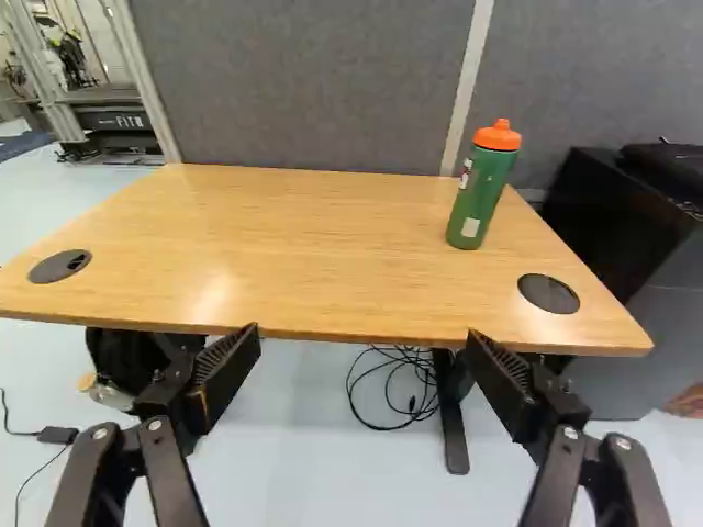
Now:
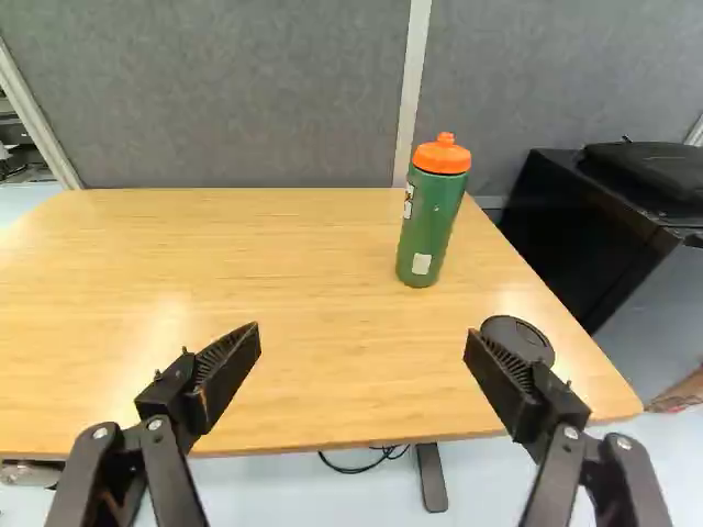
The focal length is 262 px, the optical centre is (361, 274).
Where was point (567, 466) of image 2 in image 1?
on the gripper
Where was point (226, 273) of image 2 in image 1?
[309, 229]
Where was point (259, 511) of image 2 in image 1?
[301, 449]
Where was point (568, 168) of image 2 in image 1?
[606, 163]
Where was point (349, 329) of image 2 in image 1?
[410, 272]
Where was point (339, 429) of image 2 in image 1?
[407, 329]
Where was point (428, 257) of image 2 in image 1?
[477, 222]
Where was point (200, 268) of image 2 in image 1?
[288, 224]
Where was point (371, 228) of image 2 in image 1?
[423, 206]
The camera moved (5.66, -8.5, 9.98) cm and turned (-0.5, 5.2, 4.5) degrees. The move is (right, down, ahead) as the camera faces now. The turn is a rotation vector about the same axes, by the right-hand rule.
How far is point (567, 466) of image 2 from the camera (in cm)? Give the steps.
Match in image 1: it moves with the camera, so can't triangulate
Depth by eye ≈ 9.1 cm
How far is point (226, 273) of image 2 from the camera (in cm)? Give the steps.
Match in image 1: (309, 229)
Lens distortion: small
With the camera's turn undone = (309, 229) rotated by (0.5, -5.2, -4.5) degrees = (280, 231)
Disparity in x = 280 - 226 = 54 px
Pixels from centre = 280 - 361 = -81 px
Depth = (focal length · move right - pixels from centre · move ahead) / disparity = (262 · 5.66 - (-81) · 9.98) / 54 = (1482.92 - (-808.38)) / 54 = 2291.3 / 54 = 42.4 cm
